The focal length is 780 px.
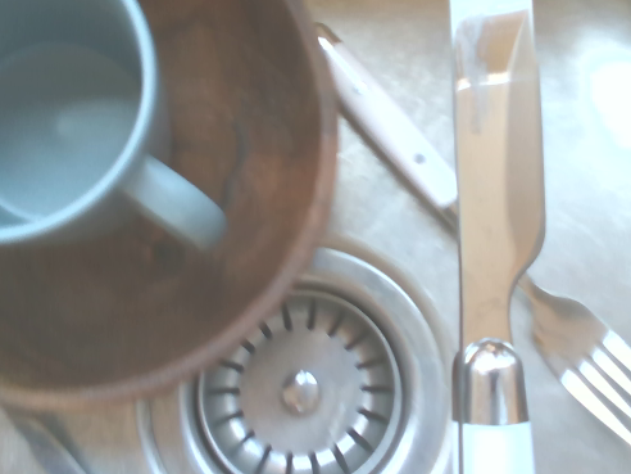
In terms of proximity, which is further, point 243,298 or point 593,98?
point 593,98

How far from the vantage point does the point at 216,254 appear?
0.950 ft

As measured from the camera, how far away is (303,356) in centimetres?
31.0

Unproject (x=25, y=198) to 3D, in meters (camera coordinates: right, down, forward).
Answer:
(-0.103, -0.014, 0.278)

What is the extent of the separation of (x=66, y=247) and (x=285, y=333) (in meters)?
0.09

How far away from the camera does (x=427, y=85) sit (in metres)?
0.31

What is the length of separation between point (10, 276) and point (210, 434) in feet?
0.31

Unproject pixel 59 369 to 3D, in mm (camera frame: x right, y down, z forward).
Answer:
(-85, 44, 262)

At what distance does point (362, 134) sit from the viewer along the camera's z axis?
311 millimetres

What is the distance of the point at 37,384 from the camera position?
24.5cm

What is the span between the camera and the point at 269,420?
30.6 centimetres

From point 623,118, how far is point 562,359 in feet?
0.32

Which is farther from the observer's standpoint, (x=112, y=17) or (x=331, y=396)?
(x=331, y=396)

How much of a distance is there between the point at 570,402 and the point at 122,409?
16.7 cm

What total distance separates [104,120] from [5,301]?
0.242ft

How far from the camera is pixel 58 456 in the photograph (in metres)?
0.29

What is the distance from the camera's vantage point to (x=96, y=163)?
28.7cm

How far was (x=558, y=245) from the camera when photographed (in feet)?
0.99

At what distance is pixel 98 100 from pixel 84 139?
15 millimetres

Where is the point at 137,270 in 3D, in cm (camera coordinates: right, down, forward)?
(-6.6, 1.2, 29.1)
